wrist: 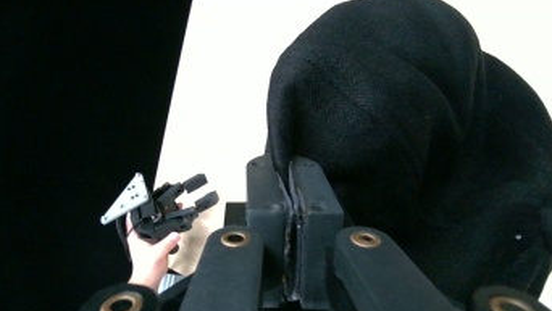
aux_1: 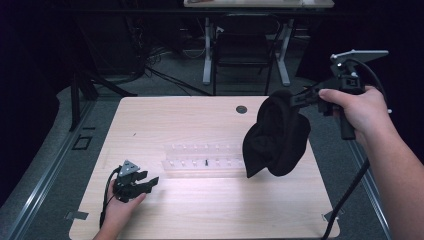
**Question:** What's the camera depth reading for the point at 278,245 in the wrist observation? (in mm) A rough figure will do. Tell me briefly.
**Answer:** Depth: 85 millimeters.

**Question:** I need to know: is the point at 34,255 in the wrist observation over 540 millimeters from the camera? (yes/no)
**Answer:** Yes

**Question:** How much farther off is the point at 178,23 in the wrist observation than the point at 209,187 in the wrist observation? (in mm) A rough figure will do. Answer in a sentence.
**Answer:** The point at 178,23 in the wrist observation is farther by 783 millimeters.

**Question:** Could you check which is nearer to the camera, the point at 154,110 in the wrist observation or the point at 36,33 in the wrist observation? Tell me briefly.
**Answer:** Should be the point at 36,33 in the wrist observation.

